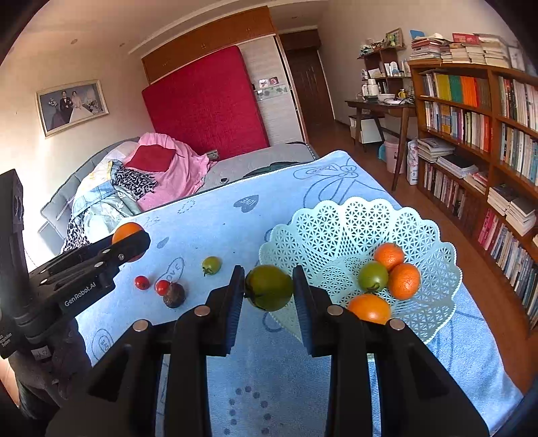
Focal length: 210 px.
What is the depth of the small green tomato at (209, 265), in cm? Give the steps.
Physical span ≈ 3.2 cm
Endpoints: (201, 267), (222, 263)
Span in the image = √((222 - 201)² + (267 - 263)²) = 21 px
Depth = focal length · physical span / span in the image = 210 · 3.2 / 21 = 32.0 cm
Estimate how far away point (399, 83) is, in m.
1.440
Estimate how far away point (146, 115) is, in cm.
273.0
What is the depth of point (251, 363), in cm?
18.0
